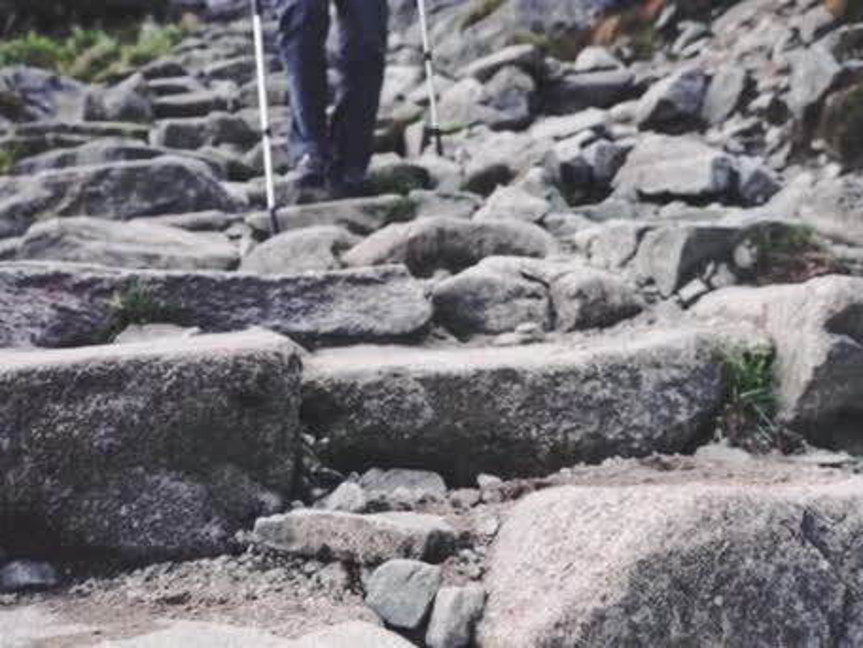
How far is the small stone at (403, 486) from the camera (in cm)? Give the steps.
Opposite edges: (359, 481), (447, 487)
True span ≈ 26.7 cm
Span in the image = √((447 - 359)² + (487 - 481)²) = 88 px
Focal length ≈ 930 px
Depth = focal length × true span / span in the image = 930 × 26.7 / 88 = 282.2 cm
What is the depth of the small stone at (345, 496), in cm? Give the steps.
Opposite edges: (321, 502), (368, 501)
True span ≈ 13.2 cm
Span in the image = √((368 - 321)² + (502 - 501)²) = 47 px
Depth = focal length × true span / span in the image = 930 × 13.2 / 47 = 261.2 cm
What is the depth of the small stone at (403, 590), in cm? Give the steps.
Opposite edges: (364, 585), (441, 585)
True span ≈ 17.8 cm
Span in the image = 441 - 364 = 77 px
Depth = focal length × true span / span in the image = 930 × 17.8 / 77 = 215.0 cm
